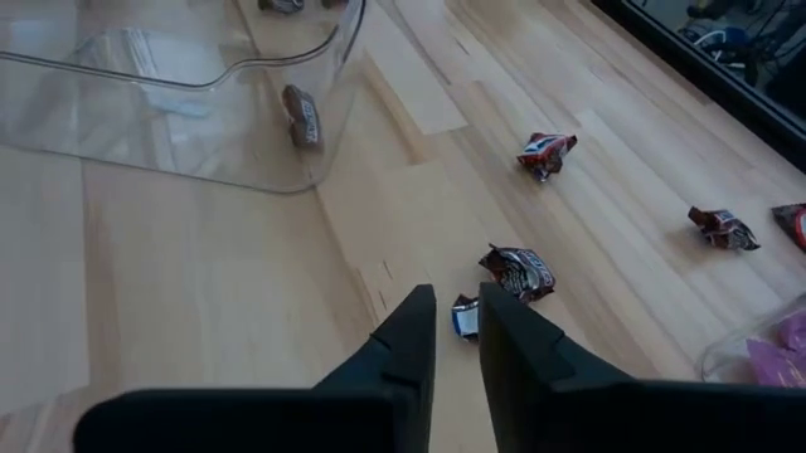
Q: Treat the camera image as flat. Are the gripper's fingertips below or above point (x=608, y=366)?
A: above
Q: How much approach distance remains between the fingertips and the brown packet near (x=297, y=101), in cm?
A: 20.4cm
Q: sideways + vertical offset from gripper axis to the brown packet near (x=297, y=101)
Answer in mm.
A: left 88mm and up 39mm
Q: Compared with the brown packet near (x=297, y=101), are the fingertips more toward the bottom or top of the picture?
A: bottom
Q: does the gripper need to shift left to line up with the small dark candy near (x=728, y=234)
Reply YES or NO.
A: NO
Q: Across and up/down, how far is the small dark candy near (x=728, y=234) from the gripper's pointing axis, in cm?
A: right 20.0cm and down 4.1cm
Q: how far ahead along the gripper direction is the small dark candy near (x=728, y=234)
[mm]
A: 153mm
